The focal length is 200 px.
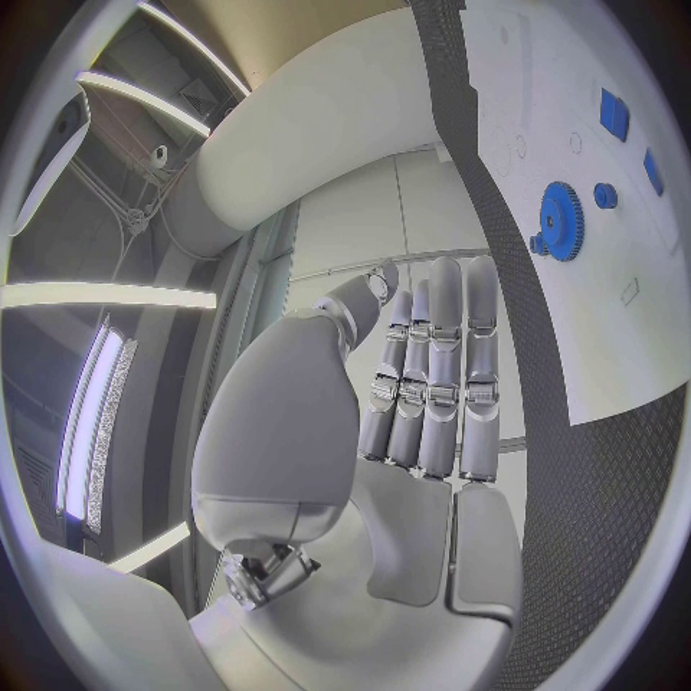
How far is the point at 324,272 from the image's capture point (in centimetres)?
136.7

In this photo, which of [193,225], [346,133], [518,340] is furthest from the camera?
[193,225]

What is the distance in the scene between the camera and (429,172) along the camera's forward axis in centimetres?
129.7

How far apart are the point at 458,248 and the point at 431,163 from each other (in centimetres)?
76.8

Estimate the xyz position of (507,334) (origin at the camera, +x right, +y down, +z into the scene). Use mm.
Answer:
(839, -57, 833)

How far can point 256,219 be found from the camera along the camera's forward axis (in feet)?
4.90

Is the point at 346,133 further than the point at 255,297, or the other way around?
the point at 255,297

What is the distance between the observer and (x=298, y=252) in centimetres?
152.8

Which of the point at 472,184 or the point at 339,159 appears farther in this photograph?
the point at 339,159

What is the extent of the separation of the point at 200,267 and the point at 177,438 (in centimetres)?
135.0

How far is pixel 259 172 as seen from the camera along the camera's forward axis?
1.16m

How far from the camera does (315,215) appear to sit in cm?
159.6

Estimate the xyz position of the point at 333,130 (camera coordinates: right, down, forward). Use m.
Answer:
(-0.098, -1.139, 0.977)

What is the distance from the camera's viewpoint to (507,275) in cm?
26.8

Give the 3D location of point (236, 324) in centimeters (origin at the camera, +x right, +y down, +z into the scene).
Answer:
(-101.4, -17.2, 160.8)

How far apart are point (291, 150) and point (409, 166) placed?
97.9 centimetres

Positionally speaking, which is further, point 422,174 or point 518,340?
point 422,174

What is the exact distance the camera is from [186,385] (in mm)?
1321

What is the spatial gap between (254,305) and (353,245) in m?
1.05

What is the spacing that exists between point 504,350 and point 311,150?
154.9 centimetres

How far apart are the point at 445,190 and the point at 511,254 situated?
1.36 m

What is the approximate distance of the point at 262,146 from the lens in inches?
39.59

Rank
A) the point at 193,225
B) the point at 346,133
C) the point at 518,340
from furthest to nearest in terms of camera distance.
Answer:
the point at 193,225
the point at 346,133
the point at 518,340
